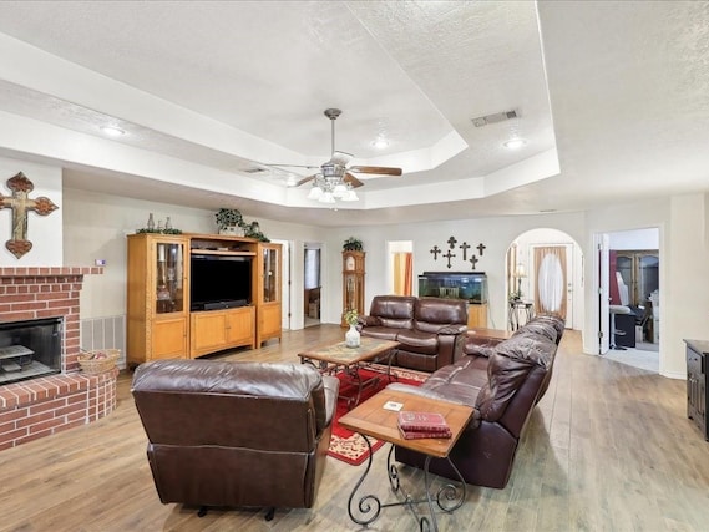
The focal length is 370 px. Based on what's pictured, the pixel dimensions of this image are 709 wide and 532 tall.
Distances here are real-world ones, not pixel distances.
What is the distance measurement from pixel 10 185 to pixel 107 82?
1.33 m

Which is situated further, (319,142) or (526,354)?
(319,142)

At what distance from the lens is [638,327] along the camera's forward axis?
7.34m

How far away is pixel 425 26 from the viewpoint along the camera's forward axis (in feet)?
5.62

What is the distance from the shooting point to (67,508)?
2.15 meters

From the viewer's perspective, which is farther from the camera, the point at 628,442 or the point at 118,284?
the point at 118,284

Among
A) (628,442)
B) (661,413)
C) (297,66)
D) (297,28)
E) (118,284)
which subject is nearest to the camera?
(297,28)

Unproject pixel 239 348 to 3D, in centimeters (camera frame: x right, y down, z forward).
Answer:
(-196, 140, 624)

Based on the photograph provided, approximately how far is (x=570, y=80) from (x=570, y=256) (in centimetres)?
783

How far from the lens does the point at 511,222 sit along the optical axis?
7.17m

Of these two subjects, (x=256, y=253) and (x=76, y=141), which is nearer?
(x=76, y=141)

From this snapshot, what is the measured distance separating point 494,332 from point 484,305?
1507 mm

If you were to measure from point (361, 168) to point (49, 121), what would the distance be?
2.60 metres

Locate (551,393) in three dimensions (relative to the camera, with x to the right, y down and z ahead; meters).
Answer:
(2.23, 1.45, 4.32)

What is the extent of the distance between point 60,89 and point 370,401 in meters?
2.99

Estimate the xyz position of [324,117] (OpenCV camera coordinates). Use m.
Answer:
(-0.28, -1.38, 3.44)

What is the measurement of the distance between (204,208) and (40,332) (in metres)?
3.09

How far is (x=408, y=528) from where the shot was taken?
205 centimetres

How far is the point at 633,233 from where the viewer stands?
790 cm

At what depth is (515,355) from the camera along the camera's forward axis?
222 cm

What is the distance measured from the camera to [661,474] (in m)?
2.68

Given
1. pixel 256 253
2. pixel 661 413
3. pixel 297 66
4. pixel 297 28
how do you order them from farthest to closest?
pixel 256 253, pixel 661 413, pixel 297 66, pixel 297 28

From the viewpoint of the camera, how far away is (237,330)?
19.4 feet
